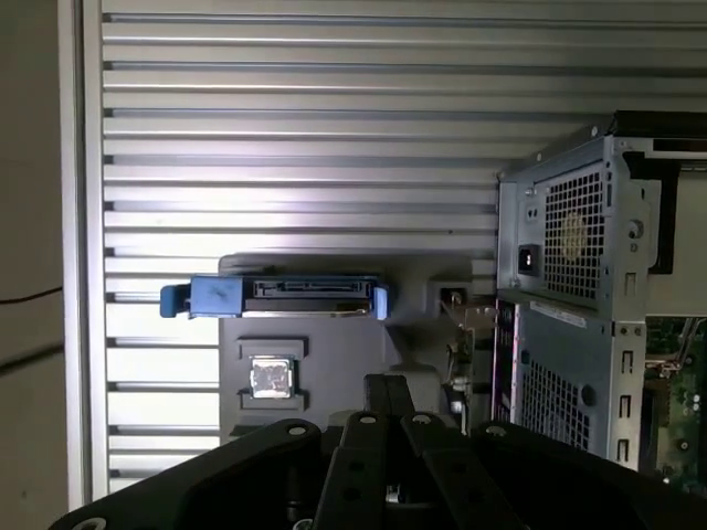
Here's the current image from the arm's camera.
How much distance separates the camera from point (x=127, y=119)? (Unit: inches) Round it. 15 in
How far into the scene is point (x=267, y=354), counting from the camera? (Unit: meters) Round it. 0.36 m
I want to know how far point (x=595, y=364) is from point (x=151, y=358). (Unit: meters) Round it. 0.34 m
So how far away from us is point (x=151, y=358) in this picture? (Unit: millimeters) 380 mm
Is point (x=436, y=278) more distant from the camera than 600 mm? No
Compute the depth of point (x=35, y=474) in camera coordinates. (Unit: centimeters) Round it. 121 cm
